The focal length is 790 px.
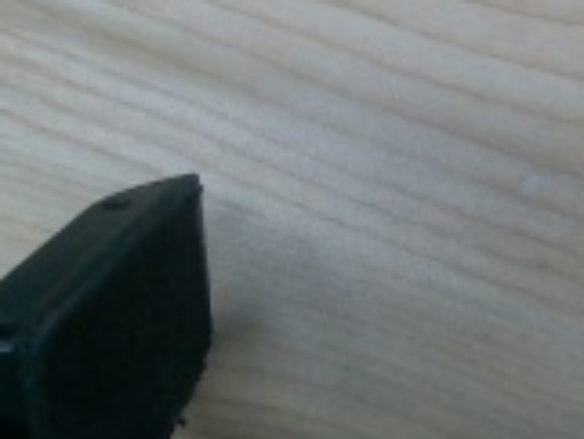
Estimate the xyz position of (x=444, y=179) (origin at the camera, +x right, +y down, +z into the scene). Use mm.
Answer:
(22, -6, 110)

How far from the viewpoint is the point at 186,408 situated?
10.5cm

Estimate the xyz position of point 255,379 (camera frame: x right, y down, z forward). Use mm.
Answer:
(-4, 20, 104)

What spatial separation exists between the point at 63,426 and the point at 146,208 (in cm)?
2.3

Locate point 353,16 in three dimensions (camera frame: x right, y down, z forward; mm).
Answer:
(10, -33, 126)

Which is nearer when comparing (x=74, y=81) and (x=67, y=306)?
(x=67, y=306)

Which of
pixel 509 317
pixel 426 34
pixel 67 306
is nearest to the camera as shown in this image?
pixel 67 306

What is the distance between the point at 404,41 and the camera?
0.399 feet

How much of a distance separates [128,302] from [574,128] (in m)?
0.068

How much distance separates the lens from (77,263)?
0.073 metres

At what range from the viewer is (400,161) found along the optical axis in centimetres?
11.3

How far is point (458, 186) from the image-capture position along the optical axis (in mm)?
109

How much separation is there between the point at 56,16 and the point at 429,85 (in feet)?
0.204

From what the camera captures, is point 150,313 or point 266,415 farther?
point 266,415

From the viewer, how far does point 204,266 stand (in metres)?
0.092

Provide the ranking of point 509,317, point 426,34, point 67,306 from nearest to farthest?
point 67,306, point 509,317, point 426,34

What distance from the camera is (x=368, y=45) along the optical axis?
0.123 meters

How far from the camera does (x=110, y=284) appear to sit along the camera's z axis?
0.073 metres

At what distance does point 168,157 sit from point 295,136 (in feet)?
0.061

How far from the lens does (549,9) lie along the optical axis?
11.9 centimetres

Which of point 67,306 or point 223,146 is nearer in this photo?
point 67,306

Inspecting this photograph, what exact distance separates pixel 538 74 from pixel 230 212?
0.164ft
